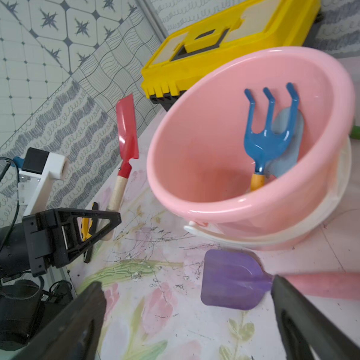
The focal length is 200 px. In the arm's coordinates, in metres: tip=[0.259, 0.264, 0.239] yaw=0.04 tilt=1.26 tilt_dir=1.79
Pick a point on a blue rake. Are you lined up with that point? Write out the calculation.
Blue rake: at (265, 137)
Going straight down, the gripper lands at: (279, 343)
Error right in the picture ≈ 0.062 m (measured parallel to the ground, though from here the point appears left of the landing spot)
Error up in the picture ≈ 0.200 m
Picture right, in the arm's axes = (cos(yaw), sin(yaw)) = (cos(0.04), sin(0.04)) = (0.999, 0.040)
Picture up, in the arm's axes = (-sin(yaw), cos(yaw)) = (-0.040, 0.999)
Move = error right × picture right + error up × picture up = 0.062 × (0.999, 0.040) + 0.200 × (-0.040, 0.999) = (0.054, 0.202) m
New position = tip + move = (0.259, 0.264) + (0.054, 0.202) = (0.313, 0.466) m
Length of the move = √(0.054² + 0.202²) = 0.209 m
Lined up (within 0.02 m)? 0.209 ≥ 0.02, so no
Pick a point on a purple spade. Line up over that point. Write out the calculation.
Purple spade: at (233, 278)
Going straight down, the gripper lands at: (279, 343)
Error right in the picture ≈ -0.041 m
Error up in the picture ≈ 0.072 m
Picture right, in the arm's axes = (cos(yaw), sin(yaw)) = (cos(0.04), sin(0.04)) = (0.999, 0.040)
Picture up, in the arm's axes = (-sin(yaw), cos(yaw)) = (-0.040, 0.999)
Move = error right × picture right + error up × picture up = -0.041 × (0.999, 0.040) + 0.072 × (-0.040, 0.999) = (-0.044, 0.070) m
New position = tip + move = (0.259, 0.264) + (-0.044, 0.070) = (0.215, 0.334) m
Length of the move = √((-0.044)² + 0.070²) = 0.083 m
Lined up before the move (within 0.02 m)? 0.083 ≥ 0.02, so no
